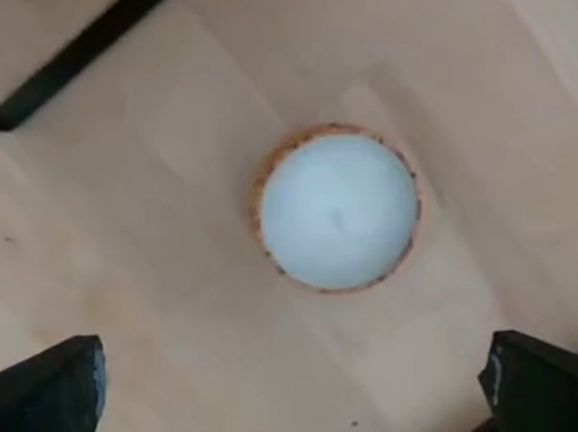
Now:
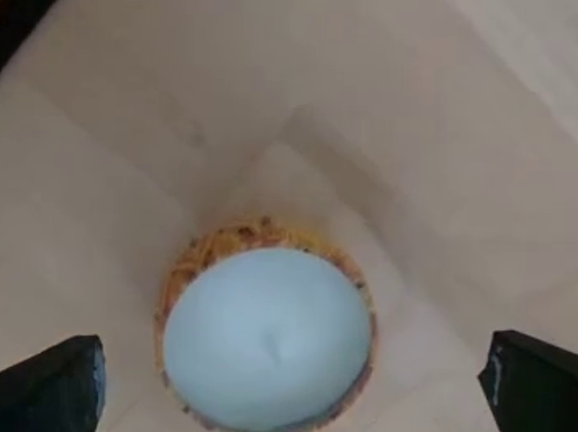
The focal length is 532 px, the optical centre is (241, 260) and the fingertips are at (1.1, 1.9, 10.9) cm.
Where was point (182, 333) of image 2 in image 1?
[276, 192]
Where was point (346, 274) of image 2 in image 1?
[406, 168]
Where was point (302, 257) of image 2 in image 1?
[376, 147]
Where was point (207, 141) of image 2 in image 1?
[309, 73]
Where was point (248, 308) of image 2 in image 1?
[327, 185]
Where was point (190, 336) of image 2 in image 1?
[282, 196]
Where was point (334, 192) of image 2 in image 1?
[397, 127]
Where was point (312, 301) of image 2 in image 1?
[374, 191]
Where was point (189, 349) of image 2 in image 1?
[278, 206]
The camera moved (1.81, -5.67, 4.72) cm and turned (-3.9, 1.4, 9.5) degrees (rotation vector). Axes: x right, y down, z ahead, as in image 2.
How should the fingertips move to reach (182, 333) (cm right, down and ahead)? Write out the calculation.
Match in image 1: (276, 192)
Lens distortion: small
With the camera's turn undone = (276, 192) rotated by (3.9, -1.4, -9.5) degrees = (249, 151)
Shift in y = 151 − 333 = -182 px
Pixels from centre = 151 − 260 = -109 px
Depth = (focal length × move down − pixels from centre × move ahead) / shift = (532 × (-5.67) − (-109) × 4.72) / (-182) = (-3016.44 − (-514.48)) / (-182) = -2501.96 / (-182) = 13.7 cm
Right of the camera = (x − centre x) × depth / focal length = (182 − 241) × 13.7 / 532 = -1.5 cm
Down from the camera = (y − centre y) × depth / focal length = (333 − 260) × 13.7 / 532 = 1.9 cm
Offset = (right, down, depth) − fingertips = (-1.5, 1.9, 13.7) − (1.1, 1.9, 10.9) = (-2.6, 0.0, 2.8) cm
Would the fingertips close on that exact spot? no
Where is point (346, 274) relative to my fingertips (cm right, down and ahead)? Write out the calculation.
Match in image 1: (406, 168)
Lens distortion: small
With the camera's turn undone = (406, 168) rotated by (3.9, -1.4, -9.5) degrees = (374, 106)
Shift in y = 106 − 274 = -168 px
Pixels from centre = 106 − 260 = -154 px
Depth = (focal length × move down − pixels from centre × move ahead) / shift = (532 × (-5.67) − (-154) × 4.72) / (-168) = (-3016.44 − (-726.88)) / (-168) = -2289.56 / (-168) = 13.6 cm
Right of the camera = (x − centre x) × depth / focal length = (346 − 241) × 13.6 / 532 = 2.7 cm
Down from the camera = (y − centre y) × depth / focal length = (274 − 260) × 13.6 / 532 = 0.4 cm
Offset = (right, down, depth) − fingertips = (2.7, 0.4, 13.6) − (1.1, 1.9, 10.9) = (1.6, -1.5, 2.7) cm
Would the fingertips close on that exact spot? no
